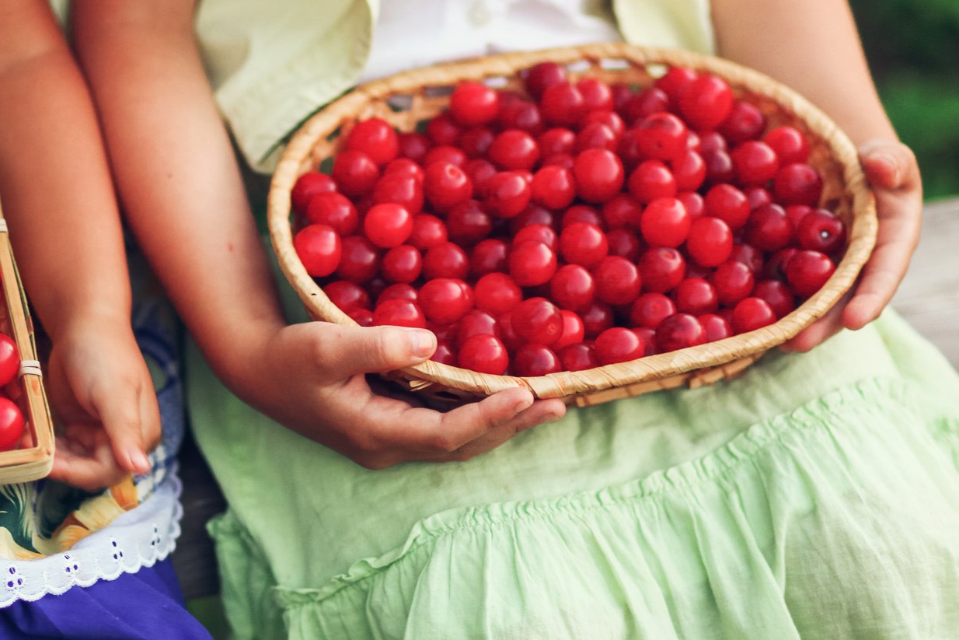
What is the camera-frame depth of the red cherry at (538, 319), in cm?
178.7
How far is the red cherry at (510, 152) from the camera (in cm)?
186.1
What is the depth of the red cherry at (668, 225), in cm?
182.7
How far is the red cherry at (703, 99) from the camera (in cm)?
187.5
